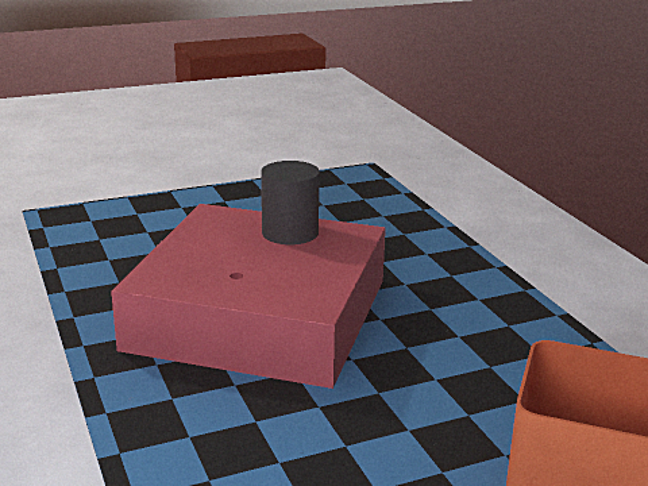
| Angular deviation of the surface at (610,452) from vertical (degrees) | 0° |
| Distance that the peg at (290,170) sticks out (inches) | 2.2 inches |
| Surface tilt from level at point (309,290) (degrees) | 0° |
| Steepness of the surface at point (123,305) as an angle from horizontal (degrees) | 90° |
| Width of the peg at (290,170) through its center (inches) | 1.9 inches |
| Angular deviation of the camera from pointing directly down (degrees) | 64° |
